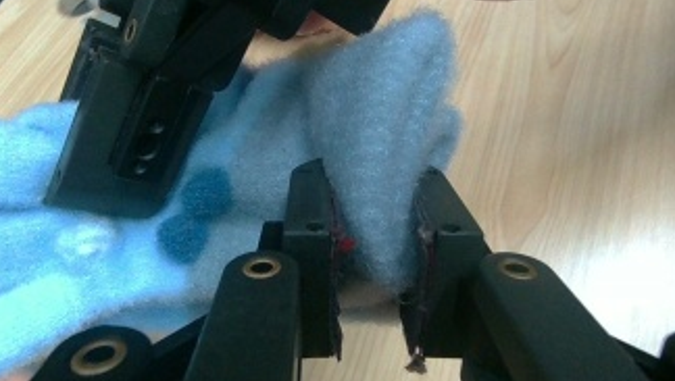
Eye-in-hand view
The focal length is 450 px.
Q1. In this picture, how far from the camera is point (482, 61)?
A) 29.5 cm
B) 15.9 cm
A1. A)

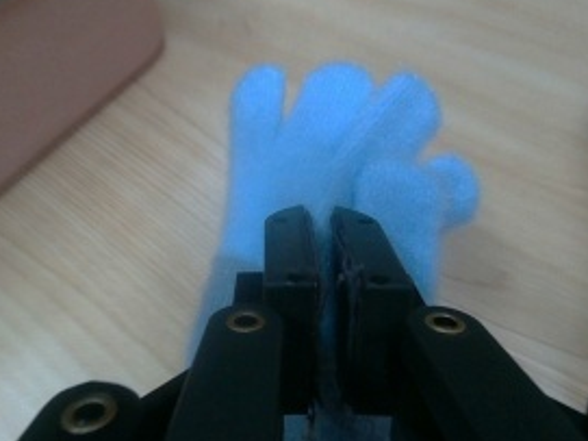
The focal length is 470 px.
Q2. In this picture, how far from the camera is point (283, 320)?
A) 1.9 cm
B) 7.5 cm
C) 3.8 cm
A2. B)

